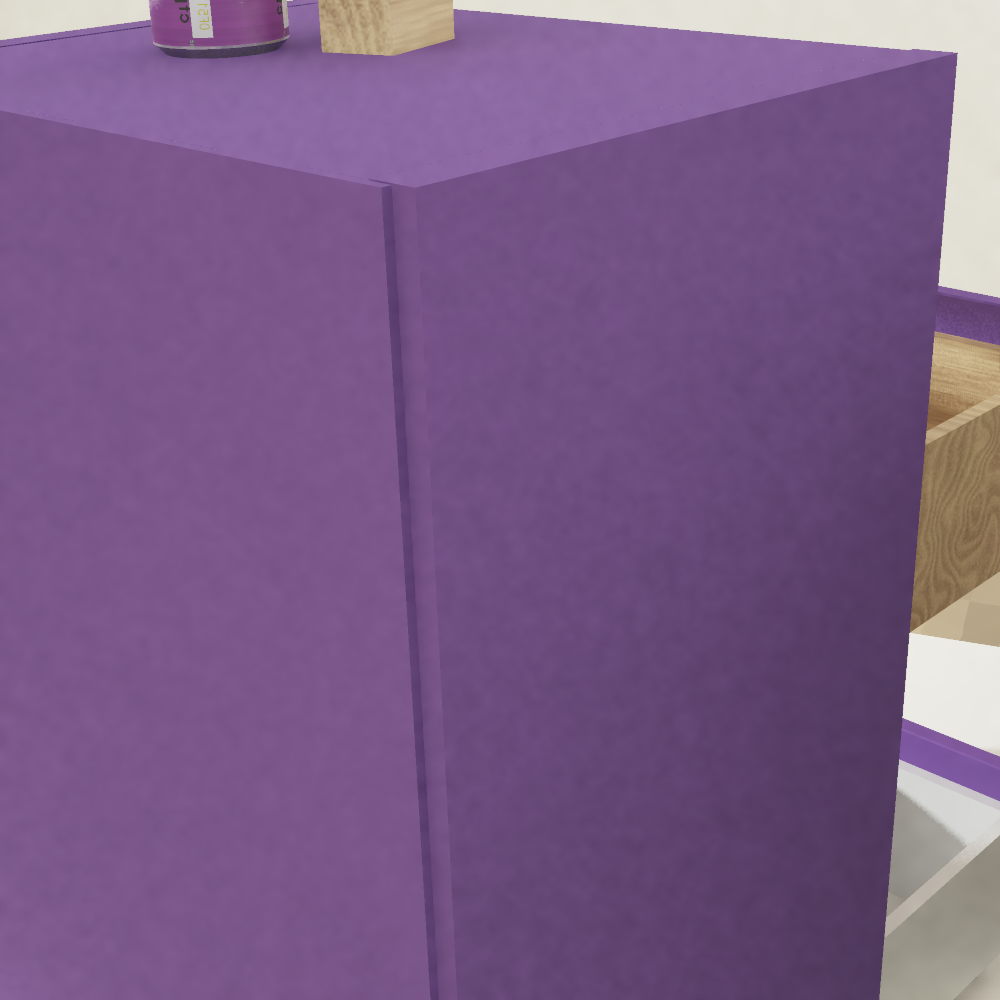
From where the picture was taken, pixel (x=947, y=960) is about 86.1 centimeters away.
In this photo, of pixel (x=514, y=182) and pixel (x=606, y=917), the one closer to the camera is pixel (x=514, y=182).
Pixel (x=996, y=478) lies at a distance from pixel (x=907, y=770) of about 24.6 centimeters.
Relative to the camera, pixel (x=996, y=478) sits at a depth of 74.7 centimeters.
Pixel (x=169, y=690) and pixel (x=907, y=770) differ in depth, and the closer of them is pixel (x=169, y=690).
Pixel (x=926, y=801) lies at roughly 92.3 centimeters from the camera.
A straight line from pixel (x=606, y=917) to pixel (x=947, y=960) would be 38.8 centimeters long.
